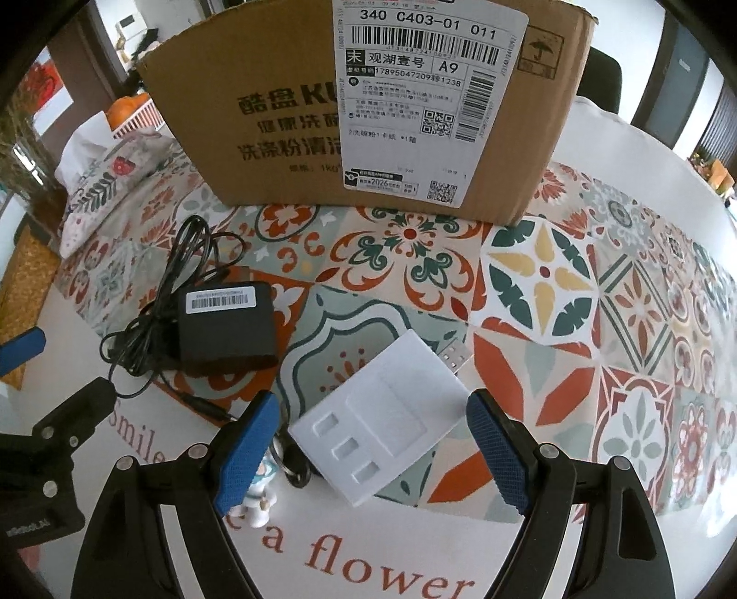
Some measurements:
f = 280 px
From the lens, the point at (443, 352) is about fifteen centimetres away.
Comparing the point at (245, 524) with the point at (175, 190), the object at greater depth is the point at (175, 190).
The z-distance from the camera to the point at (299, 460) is twelve centimetres.
